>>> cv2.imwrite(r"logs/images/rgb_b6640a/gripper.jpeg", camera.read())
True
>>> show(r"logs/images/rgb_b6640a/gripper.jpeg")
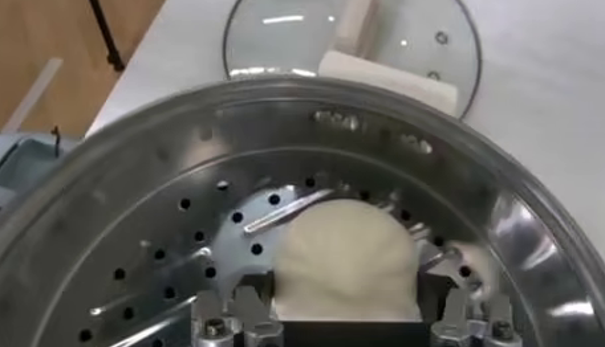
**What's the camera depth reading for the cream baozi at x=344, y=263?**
8.9 inches.

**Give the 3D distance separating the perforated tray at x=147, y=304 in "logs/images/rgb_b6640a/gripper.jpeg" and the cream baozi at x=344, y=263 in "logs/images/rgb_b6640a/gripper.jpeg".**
Estimated: 4.5 inches.

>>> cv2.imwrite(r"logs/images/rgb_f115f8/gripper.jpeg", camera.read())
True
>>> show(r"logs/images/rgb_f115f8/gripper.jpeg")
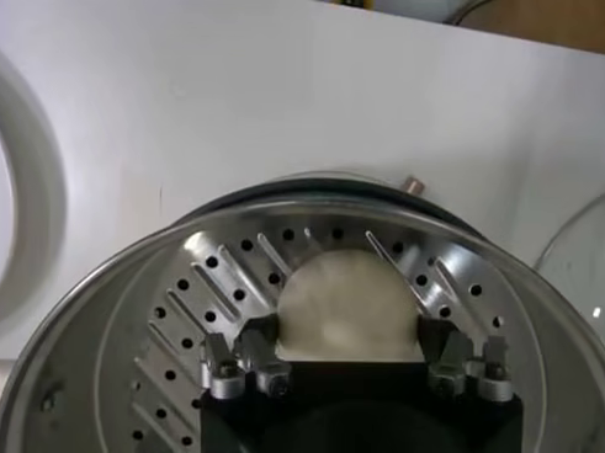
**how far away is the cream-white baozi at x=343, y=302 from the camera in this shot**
The cream-white baozi at x=343, y=302 sits about 8.7 inches away.

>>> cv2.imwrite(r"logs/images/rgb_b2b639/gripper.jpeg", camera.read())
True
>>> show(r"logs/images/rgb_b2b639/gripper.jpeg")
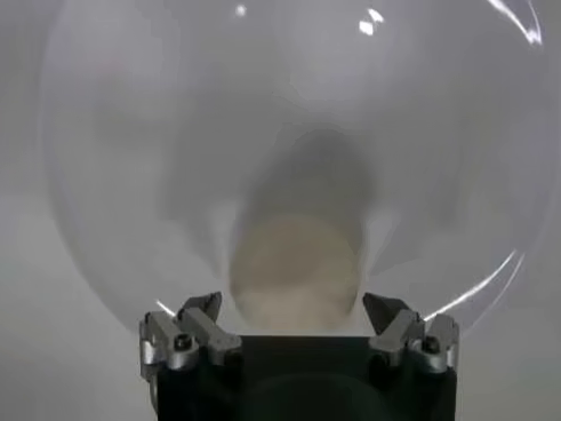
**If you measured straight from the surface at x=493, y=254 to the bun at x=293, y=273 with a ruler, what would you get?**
The distance is about 5.5 inches.

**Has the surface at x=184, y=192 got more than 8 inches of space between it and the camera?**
yes

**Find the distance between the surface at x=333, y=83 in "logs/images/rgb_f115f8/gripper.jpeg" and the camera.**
About 14.0 inches from the camera.

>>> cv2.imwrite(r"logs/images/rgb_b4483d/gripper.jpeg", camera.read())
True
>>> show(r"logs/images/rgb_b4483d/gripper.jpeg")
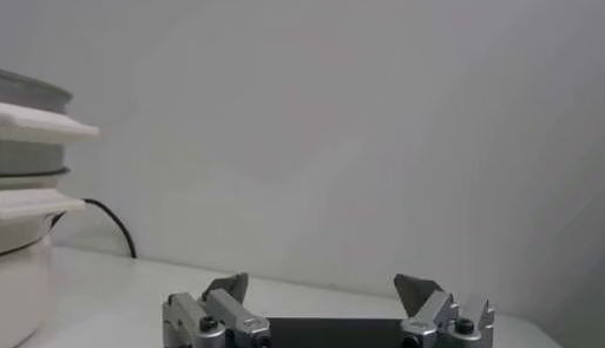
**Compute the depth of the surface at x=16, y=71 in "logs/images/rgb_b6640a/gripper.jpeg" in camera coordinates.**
Close to 54.4 inches.

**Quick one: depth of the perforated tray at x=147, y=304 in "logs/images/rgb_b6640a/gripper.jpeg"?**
About 9.8 inches.

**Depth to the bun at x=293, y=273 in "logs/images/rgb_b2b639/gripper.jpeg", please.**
I'd estimate 9.7 inches.

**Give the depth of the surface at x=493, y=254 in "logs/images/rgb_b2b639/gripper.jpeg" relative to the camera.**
Approximately 10.1 inches.

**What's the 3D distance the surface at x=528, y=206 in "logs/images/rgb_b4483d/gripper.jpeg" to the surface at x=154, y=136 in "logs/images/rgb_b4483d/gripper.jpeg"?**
I'd say 22.0 inches.

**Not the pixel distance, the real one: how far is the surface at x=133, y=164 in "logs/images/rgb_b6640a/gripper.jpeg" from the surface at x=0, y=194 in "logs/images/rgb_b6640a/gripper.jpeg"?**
I get 36.4 inches.

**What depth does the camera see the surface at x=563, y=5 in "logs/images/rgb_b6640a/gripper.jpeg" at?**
It's 19.8 inches away.

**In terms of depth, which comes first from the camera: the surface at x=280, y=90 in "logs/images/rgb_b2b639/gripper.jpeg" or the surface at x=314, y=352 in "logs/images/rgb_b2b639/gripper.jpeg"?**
The surface at x=314, y=352 in "logs/images/rgb_b2b639/gripper.jpeg".

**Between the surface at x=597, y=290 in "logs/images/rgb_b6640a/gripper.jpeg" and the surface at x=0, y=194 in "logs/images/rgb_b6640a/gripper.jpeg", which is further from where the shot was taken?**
The surface at x=0, y=194 in "logs/images/rgb_b6640a/gripper.jpeg".

